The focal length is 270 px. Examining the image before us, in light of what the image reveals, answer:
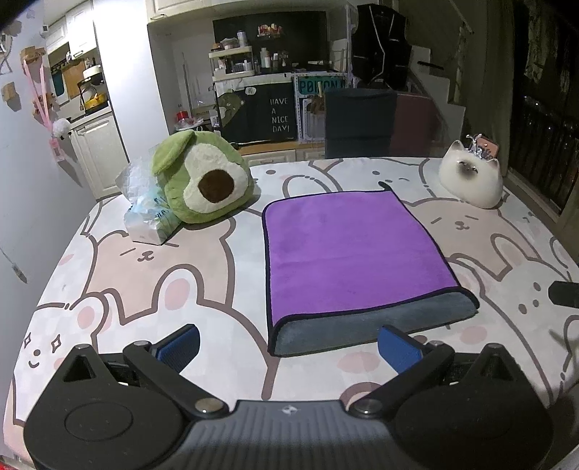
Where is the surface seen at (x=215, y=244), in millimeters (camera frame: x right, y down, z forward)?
(-128, -35, 462)

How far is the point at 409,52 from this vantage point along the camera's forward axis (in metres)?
1.416

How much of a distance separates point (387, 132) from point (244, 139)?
4.090 feet

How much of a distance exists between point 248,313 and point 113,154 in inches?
91.24

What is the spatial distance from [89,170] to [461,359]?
2.761 m

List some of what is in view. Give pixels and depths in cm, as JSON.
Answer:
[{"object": "white ceramic cat", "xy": [470, 178], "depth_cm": 48.1}, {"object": "green avocado plush", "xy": [203, 180], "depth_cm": 45.9}, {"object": "crinkled plastic bag", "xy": [144, 213], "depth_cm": 43.3}, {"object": "rabbit-print tablecloth", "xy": [152, 278], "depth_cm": 41.3}]

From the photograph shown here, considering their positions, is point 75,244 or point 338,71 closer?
point 75,244

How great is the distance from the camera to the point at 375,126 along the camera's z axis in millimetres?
1178

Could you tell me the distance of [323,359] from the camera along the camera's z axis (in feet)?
0.999

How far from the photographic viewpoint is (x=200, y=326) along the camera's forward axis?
0.345 meters

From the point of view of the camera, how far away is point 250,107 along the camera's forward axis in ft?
6.064

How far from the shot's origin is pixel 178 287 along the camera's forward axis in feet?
1.300

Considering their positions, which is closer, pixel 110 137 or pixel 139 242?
pixel 139 242

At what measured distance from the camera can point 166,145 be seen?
0.435 metres

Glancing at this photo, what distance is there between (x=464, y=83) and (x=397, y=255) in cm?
271.1

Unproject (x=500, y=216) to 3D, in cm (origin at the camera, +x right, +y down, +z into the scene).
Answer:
(49.5, -11.3, 48.1)

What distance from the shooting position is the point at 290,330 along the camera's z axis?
0.315 metres

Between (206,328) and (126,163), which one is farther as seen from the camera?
(126,163)
